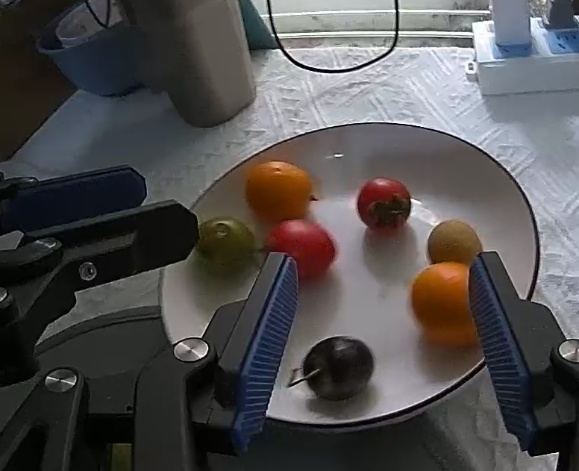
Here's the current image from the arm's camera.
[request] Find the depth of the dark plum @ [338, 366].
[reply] Looks like 0.164 m.
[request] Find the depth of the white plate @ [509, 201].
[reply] Looks like 0.195 m.
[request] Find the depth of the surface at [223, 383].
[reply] Looks like 0.082 m.
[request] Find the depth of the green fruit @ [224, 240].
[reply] Looks like 0.225 m.
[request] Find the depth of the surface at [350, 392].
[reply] Looks like 0.166 m.
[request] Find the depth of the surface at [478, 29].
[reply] Looks like 0.301 m.
